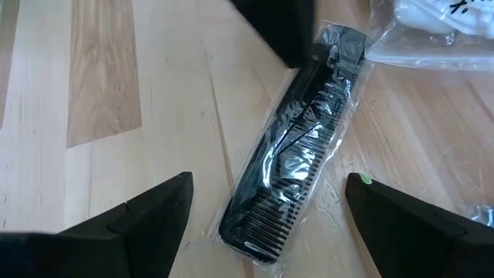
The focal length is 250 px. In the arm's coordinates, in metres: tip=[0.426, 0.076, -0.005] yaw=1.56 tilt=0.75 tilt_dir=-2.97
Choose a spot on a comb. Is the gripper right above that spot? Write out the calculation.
Comb: pixel (268, 201)
Where the gripper would land: (272, 185)
Offset right in the image ≈ -0.002 m
Offset up in the image ≈ -0.007 m
Image right, in the arm's axes = (cos(yaw), sin(yaw)) = (cos(1.56), sin(1.56)) = (0.011, 1.000)
Image up, in the arm's axes = (-sin(yaw), cos(yaw)) = (-1.000, 0.011)
Move = offset right × image right + offset up × image up = -0.002 × (0.011, 1.000) + (-0.007) × (-1.000, 0.011) = (0.007, -0.002) m
New position = tip + move = (0.426, 0.076) + (0.007, -0.002) = (0.433, 0.074) m
Distance to move = √(0.007² + (-0.002)²) = 0.007 m
Lined up (within 0.02 m)? 0.007 < 0.02, so yes
